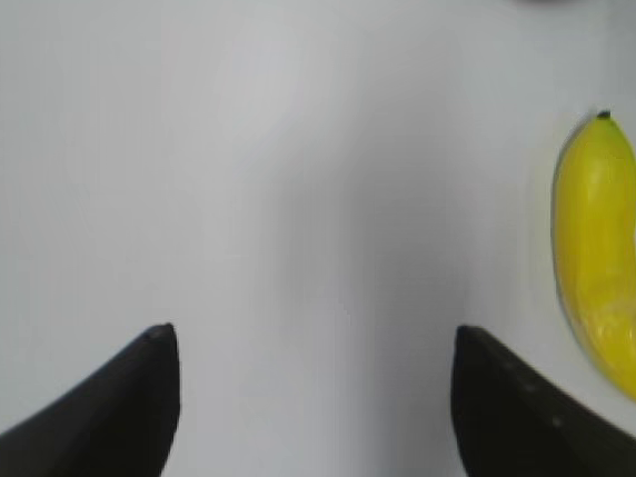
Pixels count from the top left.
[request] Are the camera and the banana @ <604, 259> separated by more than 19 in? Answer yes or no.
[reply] no
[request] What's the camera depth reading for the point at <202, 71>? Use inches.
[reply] 10.8
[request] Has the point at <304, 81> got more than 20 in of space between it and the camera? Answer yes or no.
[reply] no
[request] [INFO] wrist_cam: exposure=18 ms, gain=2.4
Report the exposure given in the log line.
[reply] 18 ms
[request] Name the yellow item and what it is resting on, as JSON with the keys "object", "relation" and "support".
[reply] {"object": "banana", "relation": "on", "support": "pale surface"}
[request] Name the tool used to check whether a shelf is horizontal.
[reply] A spirit level
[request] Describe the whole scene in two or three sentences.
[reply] A yellow banana lies near the right edge of a plain, pale surface. Two dark gripper fingers reach in from the bottom corners, and a small part of a dark object shows at the top edge. Most of the surface is empty.
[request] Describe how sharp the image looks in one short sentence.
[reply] The image is soft and somewhat blurry.
